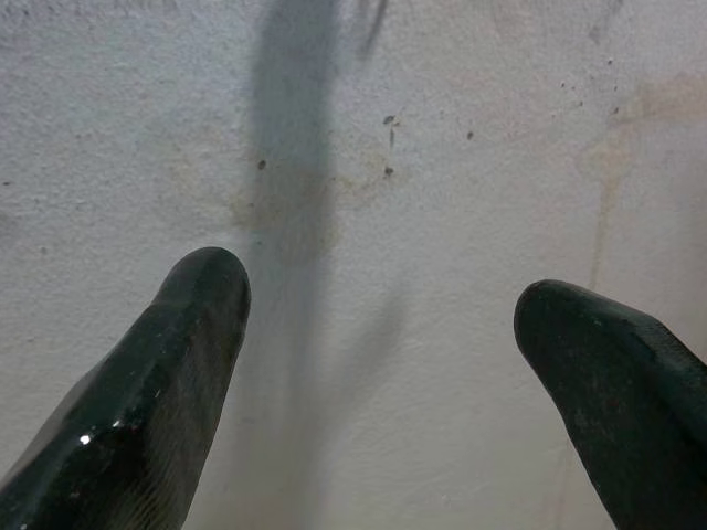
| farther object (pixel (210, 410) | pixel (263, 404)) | pixel (263, 404) |
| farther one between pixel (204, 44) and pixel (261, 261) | pixel (261, 261) |
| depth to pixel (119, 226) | 18.4 centimetres |
